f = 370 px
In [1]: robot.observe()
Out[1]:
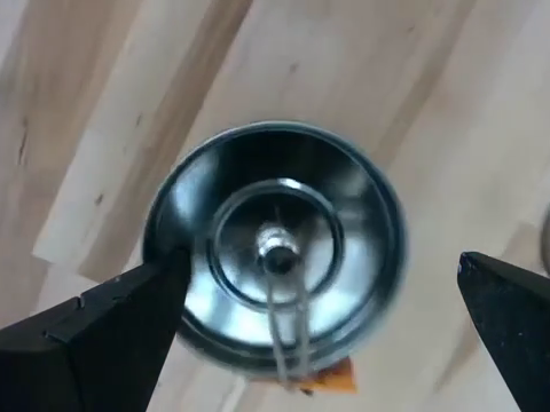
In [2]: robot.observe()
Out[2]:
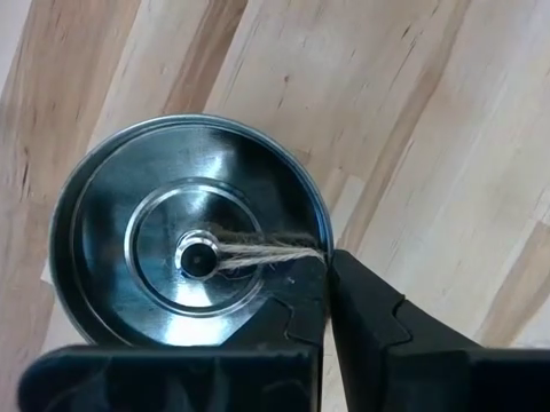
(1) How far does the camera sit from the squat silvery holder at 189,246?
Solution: Approx. 109 mm
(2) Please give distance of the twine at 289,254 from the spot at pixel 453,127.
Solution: Approx. 103 mm
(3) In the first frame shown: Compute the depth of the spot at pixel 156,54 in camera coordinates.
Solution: Approx. 177 mm
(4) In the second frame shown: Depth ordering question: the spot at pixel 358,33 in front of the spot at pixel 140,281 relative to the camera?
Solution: Nope
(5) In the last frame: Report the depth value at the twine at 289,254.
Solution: Approx. 107 mm
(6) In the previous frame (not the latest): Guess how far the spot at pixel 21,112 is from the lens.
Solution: Approx. 178 mm
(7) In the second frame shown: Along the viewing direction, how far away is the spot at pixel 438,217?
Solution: Approx. 169 mm
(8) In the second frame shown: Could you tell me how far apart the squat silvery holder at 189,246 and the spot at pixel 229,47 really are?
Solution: Approx. 90 mm
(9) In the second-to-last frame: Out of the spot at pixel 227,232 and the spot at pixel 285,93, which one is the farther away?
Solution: The spot at pixel 285,93
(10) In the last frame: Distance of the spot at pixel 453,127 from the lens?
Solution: Approx. 160 mm
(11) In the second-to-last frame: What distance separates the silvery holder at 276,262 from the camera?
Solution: Approx. 109 mm
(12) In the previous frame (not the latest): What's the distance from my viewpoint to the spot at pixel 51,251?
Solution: Approx. 191 mm
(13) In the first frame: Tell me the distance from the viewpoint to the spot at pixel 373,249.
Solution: Approx. 113 mm
